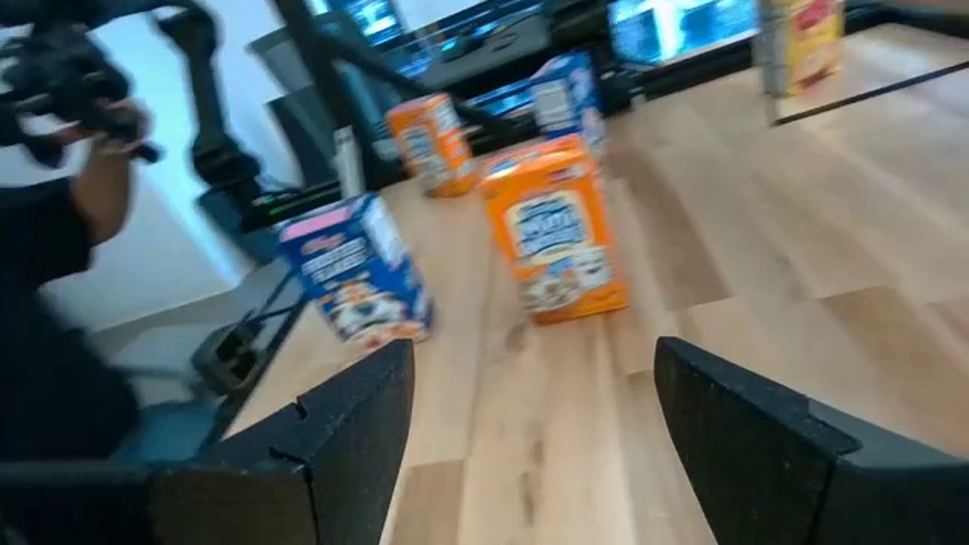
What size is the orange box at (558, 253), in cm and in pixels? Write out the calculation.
Physical size ≈ 12.5 cm
Endpoints: (530, 147), (575, 317)
Size in pixels = √((575 − 530)² + (317 − 147)²) = 176 px
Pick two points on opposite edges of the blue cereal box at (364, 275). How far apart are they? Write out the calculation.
Physical size ≈ 8.3 cm
Endpoints: (315, 301), (408, 254)
Size in pixels = √((408 − 315)² + (301 − 254)²) = 104 px
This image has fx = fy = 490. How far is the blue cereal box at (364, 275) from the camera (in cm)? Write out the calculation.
Distance from the camera = focal length × physical size ÷ size in pixels = 490 × 8.3 ÷ 104 = 39.1 cm
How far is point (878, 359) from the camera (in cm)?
25.3
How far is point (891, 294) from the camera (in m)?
0.284
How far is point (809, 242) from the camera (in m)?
0.343
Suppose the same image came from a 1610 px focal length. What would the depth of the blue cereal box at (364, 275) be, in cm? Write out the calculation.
Distance from the camera = focal length × physical size ÷ size in pixels = 1610 × 8.3 ÷ 104 = 128.5 cm
